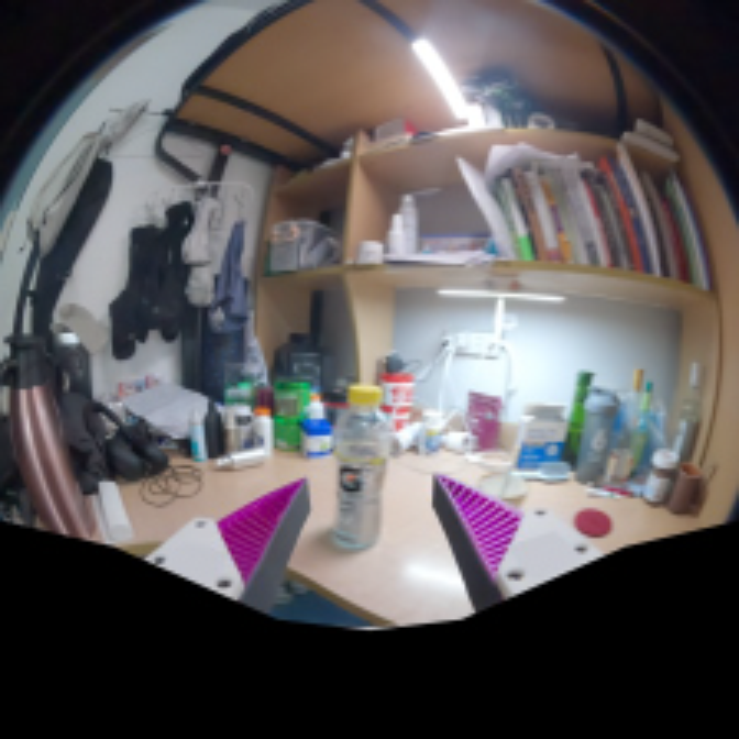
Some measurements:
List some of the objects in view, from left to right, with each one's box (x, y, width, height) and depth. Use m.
black cable: [139, 465, 62, 43], 0.453 m
blue glue bottle: [300, 396, 33, 63], 0.658 m
clear plastic bottle: [333, 386, 60, 165], 0.342 m
book: [498, 175, 36, 86], 0.525 m
book: [511, 168, 37, 93], 0.496 m
book: [525, 168, 39, 93], 0.473 m
book: [538, 172, 36, 92], 0.462 m
green bottle: [564, 373, 30, 92], 0.590 m
gray water bottle: [574, 386, 46, 99], 0.480 m

